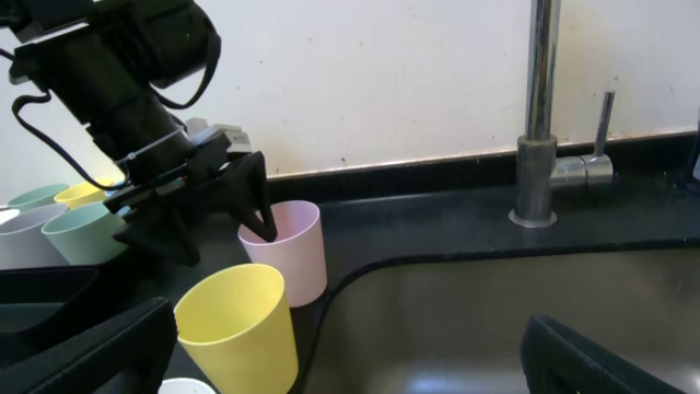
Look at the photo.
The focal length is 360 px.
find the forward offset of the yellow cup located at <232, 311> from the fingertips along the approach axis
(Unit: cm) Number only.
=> 12.7
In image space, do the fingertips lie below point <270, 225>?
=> yes
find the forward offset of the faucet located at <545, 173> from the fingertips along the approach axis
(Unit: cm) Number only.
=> 26.7
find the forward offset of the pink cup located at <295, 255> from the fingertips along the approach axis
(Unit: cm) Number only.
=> 17.7
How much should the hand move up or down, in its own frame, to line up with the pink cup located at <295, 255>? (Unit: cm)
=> 11.5 down
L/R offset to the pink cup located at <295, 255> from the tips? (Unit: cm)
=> 4.9 left
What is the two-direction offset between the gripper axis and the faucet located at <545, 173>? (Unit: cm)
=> 19.7 right / 7.6 down
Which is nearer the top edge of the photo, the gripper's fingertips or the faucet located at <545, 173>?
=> the faucet located at <545, 173>
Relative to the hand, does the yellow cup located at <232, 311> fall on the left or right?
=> left
